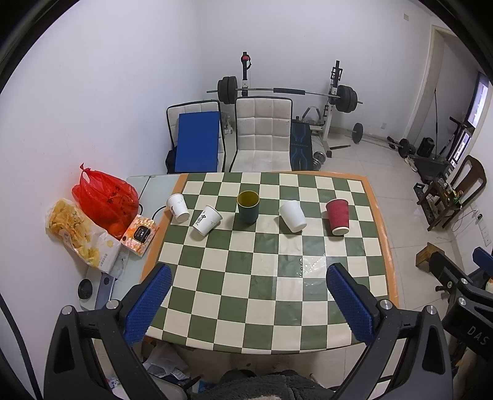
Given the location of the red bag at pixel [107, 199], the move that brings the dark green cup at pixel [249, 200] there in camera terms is 51.1 cm left, 0.9 cm up and 7.2 cm back.
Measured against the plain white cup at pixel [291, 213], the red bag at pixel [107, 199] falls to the left in the image.
